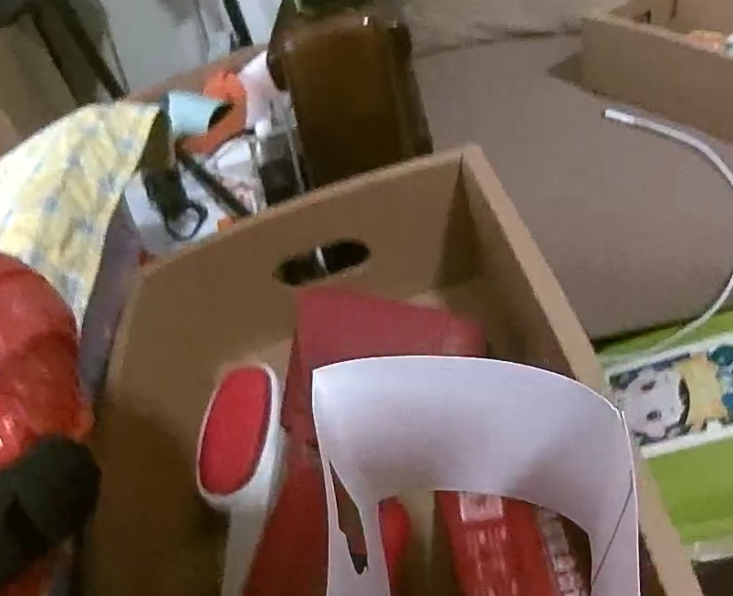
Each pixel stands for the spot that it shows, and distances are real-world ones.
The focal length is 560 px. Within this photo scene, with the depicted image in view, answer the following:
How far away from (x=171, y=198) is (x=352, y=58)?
1.030 ft

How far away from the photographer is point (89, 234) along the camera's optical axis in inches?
11.51

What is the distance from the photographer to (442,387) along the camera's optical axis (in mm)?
111

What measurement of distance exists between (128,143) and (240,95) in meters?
0.36

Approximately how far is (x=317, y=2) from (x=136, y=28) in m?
0.79

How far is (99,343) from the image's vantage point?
1.018 feet

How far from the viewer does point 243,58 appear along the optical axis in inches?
29.21

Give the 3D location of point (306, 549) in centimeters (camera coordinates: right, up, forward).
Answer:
(-2.8, -10.0, 21.3)

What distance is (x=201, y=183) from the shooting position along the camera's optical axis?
625 mm

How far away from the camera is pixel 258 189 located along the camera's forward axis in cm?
54.7

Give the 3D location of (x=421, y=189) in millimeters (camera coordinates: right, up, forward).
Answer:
(33, 70, 356)

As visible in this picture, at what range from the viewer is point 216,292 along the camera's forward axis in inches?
15.37

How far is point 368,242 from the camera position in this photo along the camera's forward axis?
1.254 ft

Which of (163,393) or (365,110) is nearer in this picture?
(163,393)

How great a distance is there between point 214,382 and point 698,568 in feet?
1.91

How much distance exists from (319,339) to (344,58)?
0.626 feet

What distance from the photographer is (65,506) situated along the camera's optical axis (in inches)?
3.83

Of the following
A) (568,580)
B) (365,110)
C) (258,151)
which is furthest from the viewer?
(258,151)

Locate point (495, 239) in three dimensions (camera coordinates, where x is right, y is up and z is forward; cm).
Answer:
(6.8, 3.3, 30.1)

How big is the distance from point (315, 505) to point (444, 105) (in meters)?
0.46

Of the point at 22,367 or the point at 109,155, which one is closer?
the point at 22,367

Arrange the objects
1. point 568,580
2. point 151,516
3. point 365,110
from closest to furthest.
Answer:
point 568,580 < point 151,516 < point 365,110

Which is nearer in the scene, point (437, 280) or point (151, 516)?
point (151, 516)
